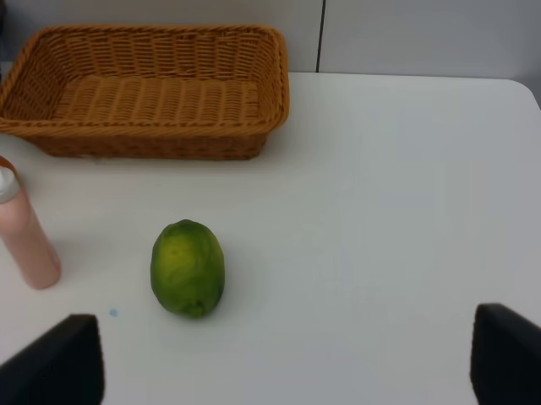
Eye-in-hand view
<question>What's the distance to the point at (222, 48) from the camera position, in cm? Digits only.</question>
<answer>62.8</answer>
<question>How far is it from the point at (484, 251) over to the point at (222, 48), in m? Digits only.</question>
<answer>0.378</answer>
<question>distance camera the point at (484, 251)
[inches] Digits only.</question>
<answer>18.7</answer>
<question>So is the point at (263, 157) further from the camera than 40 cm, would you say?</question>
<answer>yes</answer>
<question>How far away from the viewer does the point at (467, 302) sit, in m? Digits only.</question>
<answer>0.438</answer>
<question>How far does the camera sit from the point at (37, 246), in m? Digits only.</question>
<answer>0.406</answer>
